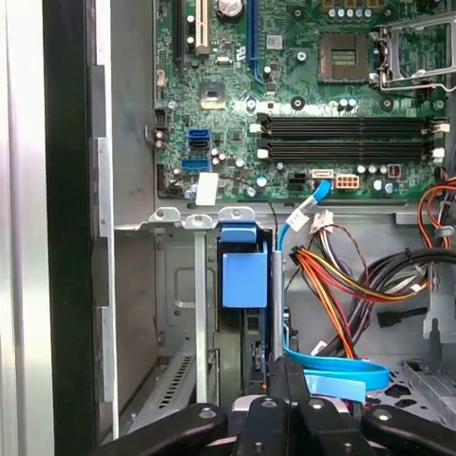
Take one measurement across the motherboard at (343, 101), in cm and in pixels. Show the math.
Real size ≈ 24.4 cm
Edges: (155, 101), (446, 101)
Size in the image = 446 - 155 = 291 px
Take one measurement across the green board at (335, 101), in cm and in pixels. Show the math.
Real size ≈ 24.4 cm
Edges: (155, 101), (445, 101)
Size in the image = 445 - 155 = 290 px
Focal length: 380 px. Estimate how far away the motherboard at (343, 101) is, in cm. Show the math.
Distance = focal length · real size / size in the image = 380 · 24.4 / 291 = 31.9 cm
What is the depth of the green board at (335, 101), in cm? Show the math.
Distance = focal length · real size / size in the image = 380 · 24.4 / 290 = 32.0 cm
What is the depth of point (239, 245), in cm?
18.2
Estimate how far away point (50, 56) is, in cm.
16.0
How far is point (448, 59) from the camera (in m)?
0.299
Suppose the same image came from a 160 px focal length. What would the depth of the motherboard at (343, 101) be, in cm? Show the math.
Distance = focal length · real size / size in the image = 160 · 24.4 / 291 = 13.4 cm
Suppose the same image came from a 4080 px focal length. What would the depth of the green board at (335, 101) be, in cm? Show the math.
Distance = focal length · real size / size in the image = 4080 · 24.4 / 290 = 343.3 cm
